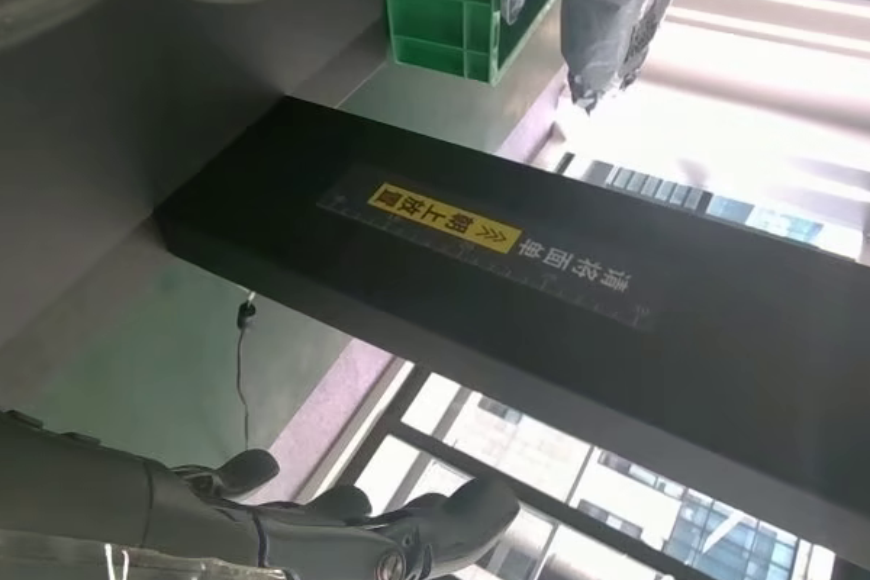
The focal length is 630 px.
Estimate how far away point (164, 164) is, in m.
0.35
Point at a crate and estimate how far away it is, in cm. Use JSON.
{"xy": [451, 34], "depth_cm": 49.1}
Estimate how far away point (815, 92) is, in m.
2.31
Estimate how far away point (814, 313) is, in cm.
26.0
